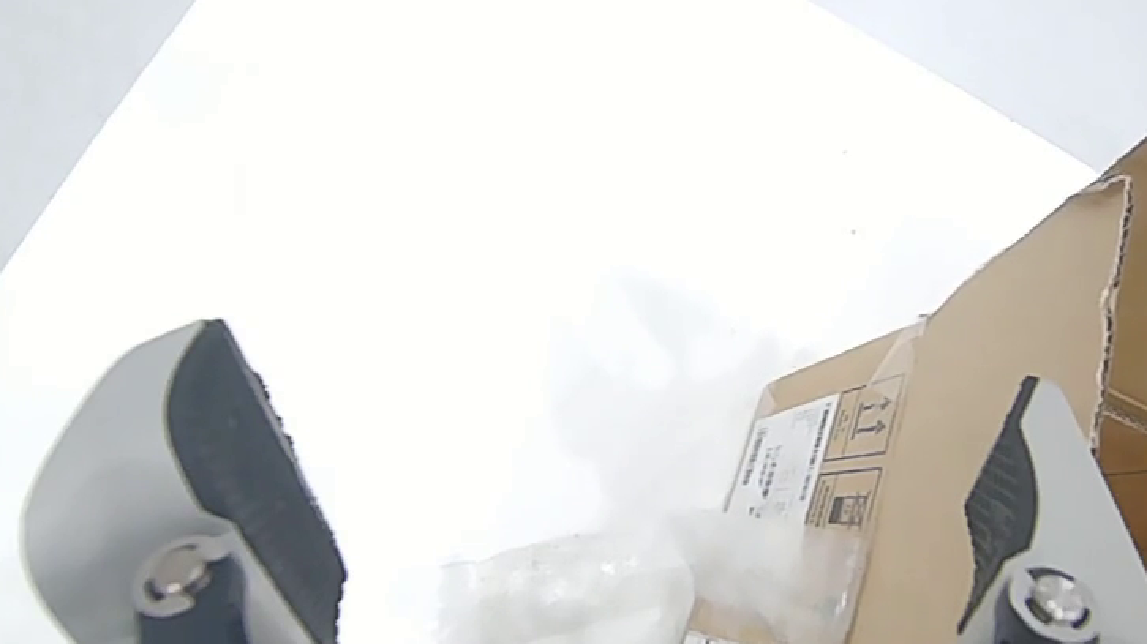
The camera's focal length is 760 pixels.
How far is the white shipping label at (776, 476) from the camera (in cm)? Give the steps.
True size ≈ 5.9 cm
Opposite edges: (763, 517), (800, 405)
Size in the image = √((800 − 763)² + (517 − 405)²) = 118 px
Distance from the camera = focal length × true size / size in the image = 760 × 5.9 / 118 = 38.0 cm
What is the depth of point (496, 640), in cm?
37.7
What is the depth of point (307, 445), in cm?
37.2
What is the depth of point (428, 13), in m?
0.434
